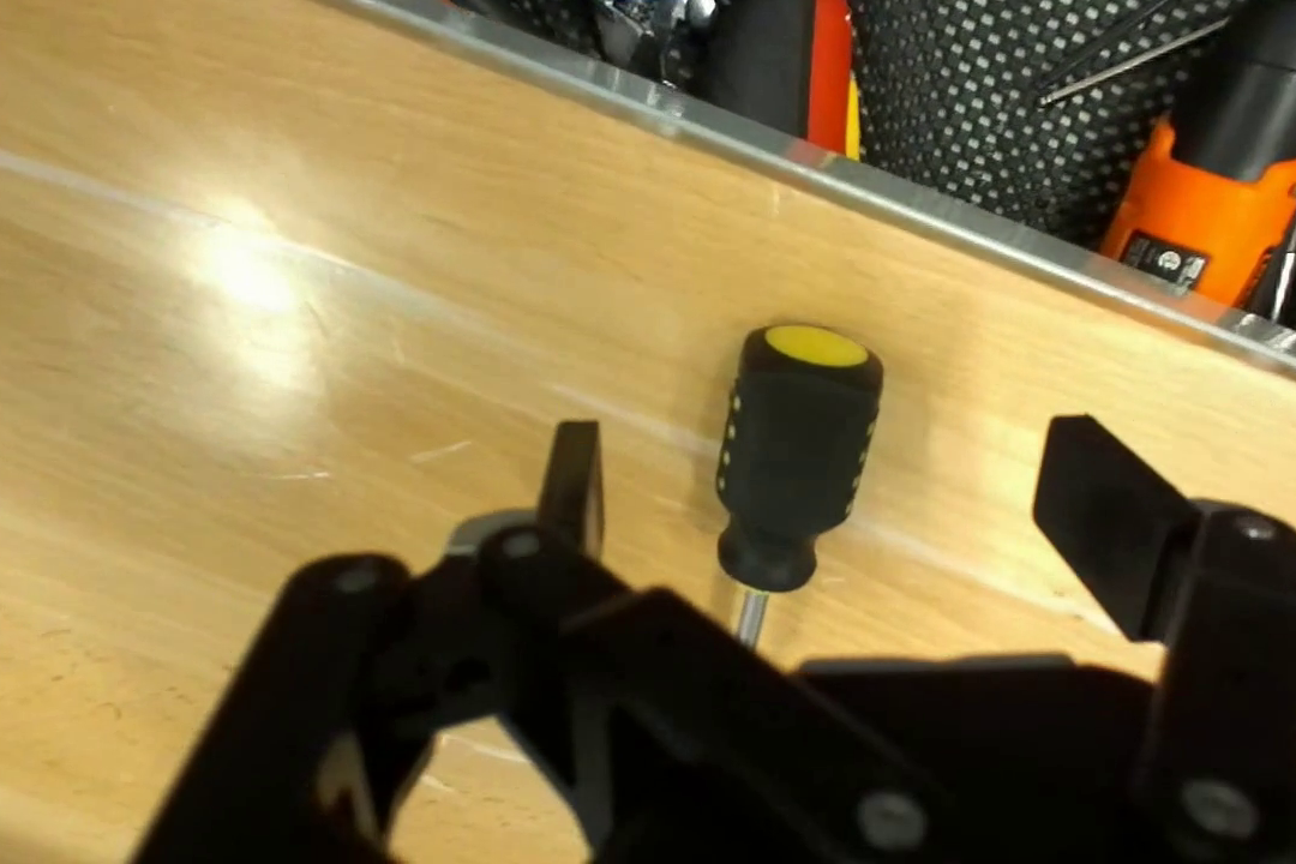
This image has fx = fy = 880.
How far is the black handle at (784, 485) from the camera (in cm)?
20.3
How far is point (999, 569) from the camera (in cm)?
23.5
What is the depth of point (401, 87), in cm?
20.2
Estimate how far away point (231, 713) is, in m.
0.084
